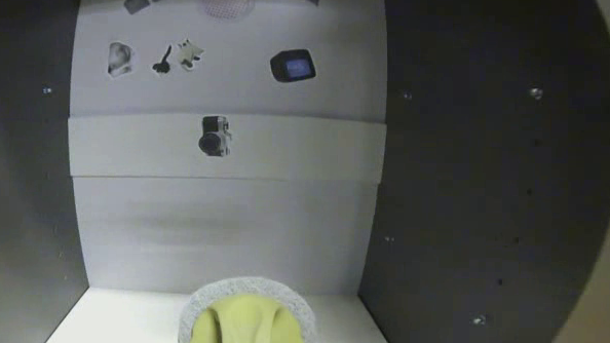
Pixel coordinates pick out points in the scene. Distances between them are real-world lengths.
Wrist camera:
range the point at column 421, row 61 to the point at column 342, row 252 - 0.248 m
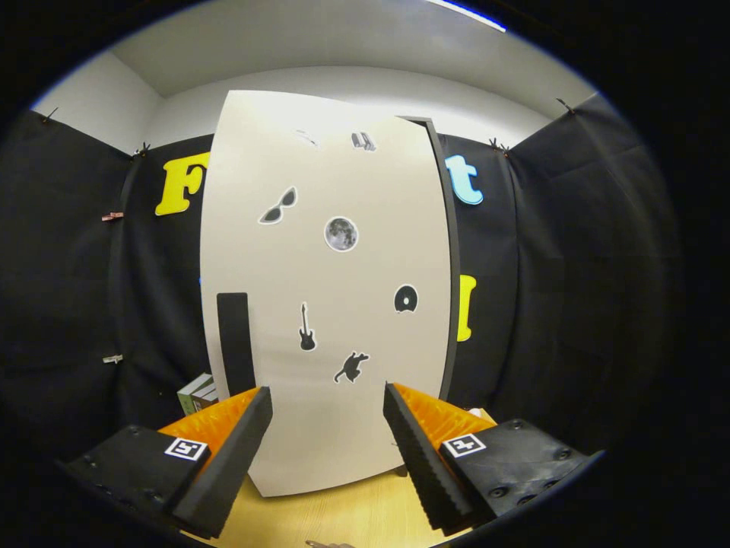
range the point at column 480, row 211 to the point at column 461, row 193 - 0.118 m
